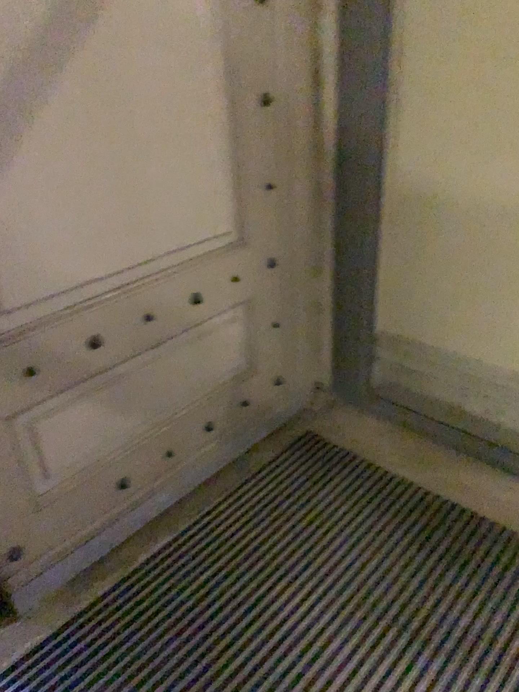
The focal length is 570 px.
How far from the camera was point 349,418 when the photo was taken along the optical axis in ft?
7.73

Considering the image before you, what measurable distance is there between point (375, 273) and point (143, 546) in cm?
139

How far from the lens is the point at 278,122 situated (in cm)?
181

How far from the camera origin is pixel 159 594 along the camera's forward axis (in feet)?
5.48

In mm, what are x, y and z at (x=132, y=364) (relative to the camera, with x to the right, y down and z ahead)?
(-376, 79, 1708)

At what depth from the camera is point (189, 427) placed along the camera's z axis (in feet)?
6.47

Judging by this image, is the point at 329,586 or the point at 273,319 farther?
the point at 273,319

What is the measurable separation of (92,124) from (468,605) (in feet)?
5.26

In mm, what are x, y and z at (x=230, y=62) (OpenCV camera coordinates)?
(-82, -789, 1636)

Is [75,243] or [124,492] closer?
[75,243]

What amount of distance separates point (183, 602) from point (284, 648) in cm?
32

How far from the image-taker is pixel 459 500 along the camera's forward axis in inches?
75.5

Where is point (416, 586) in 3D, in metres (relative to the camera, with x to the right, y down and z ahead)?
(0.45, 0.71, 1.64)

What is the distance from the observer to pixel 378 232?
2.32 meters

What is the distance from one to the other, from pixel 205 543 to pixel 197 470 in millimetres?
279

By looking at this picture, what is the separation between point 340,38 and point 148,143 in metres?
0.75

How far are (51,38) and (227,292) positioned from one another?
0.90m

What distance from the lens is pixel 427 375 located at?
94.3 inches

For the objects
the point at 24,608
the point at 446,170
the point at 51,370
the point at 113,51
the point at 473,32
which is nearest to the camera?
the point at 113,51

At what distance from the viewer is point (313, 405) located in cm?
240

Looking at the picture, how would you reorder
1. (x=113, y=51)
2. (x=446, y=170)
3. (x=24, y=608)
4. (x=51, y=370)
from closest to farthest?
1. (x=113, y=51)
2. (x=51, y=370)
3. (x=24, y=608)
4. (x=446, y=170)

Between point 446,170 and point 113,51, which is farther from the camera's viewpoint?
point 446,170

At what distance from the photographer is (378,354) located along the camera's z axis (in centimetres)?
253
